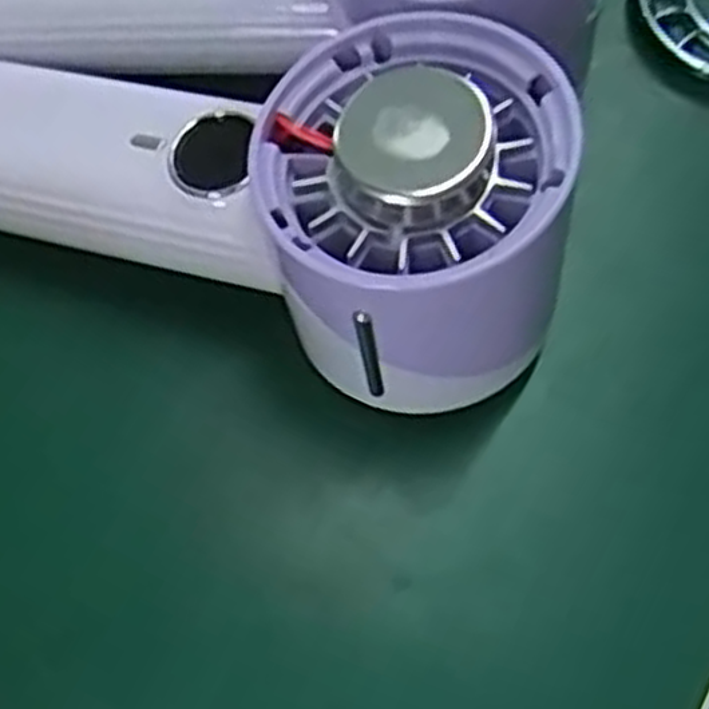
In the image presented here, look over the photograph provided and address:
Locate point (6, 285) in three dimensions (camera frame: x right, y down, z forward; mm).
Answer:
(-95, -19, 264)

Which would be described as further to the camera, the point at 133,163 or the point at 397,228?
the point at 133,163

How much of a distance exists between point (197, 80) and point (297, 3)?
0.029m

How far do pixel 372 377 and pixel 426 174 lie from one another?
1.97 inches

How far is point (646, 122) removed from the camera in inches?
11.15

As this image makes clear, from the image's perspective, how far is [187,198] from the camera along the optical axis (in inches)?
8.60

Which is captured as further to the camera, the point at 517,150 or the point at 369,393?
the point at 369,393

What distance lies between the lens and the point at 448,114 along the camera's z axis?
0.632 ft

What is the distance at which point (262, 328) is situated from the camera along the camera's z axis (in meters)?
0.243

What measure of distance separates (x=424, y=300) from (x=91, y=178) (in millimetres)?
91

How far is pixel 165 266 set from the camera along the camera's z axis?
233 millimetres

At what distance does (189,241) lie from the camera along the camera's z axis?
0.221 meters

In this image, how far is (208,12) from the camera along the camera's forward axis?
247mm

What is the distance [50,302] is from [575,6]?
17.6 centimetres

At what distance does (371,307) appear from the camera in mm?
191

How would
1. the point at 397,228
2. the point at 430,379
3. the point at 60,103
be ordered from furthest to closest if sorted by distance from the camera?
1. the point at 60,103
2. the point at 430,379
3. the point at 397,228

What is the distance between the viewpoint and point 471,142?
0.191 m

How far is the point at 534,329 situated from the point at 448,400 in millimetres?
25

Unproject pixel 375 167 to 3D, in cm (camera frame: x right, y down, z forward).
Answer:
(0.3, -3.5, 19.1)

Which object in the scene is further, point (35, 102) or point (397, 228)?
point (35, 102)

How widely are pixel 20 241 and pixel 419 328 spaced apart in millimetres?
111

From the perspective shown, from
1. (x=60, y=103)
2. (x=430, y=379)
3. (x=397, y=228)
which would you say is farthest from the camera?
(x=60, y=103)

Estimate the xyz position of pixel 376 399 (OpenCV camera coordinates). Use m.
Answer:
(0.005, 0.011, 0.231)
